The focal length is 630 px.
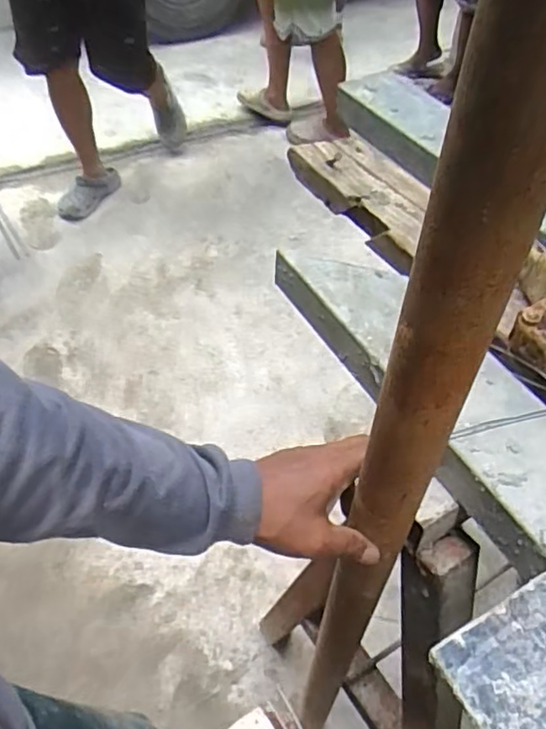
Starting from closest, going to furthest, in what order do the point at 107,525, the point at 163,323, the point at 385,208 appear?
the point at 107,525, the point at 385,208, the point at 163,323

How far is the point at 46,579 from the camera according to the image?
52.57 inches

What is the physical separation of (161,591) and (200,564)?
0.093 m

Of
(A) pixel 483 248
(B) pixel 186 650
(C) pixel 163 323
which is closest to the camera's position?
(A) pixel 483 248

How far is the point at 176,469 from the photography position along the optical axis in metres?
0.417

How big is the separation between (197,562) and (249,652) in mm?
215

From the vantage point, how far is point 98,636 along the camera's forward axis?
127.6cm

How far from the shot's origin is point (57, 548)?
1.354m

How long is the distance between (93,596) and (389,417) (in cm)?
114.4

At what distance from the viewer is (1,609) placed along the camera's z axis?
1.300m

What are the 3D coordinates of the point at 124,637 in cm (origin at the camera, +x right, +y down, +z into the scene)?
(-29.4, 54.5, 127.3)

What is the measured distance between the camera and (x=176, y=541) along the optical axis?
1.409 feet

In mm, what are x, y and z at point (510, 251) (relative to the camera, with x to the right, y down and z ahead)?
(97, -46, 250)

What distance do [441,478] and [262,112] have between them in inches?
87.04

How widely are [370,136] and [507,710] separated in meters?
0.737

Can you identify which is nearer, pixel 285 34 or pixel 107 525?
pixel 107 525

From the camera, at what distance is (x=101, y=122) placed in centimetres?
239.2

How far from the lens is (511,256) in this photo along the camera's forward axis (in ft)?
0.829

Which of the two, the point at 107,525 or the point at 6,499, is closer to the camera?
the point at 6,499

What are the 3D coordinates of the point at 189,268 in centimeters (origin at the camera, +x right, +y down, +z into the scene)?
(-25.3, -29.2, 193.2)

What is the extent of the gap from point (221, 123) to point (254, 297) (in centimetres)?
99.4

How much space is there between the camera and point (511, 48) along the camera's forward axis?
0.197 metres

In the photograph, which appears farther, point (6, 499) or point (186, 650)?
point (186, 650)
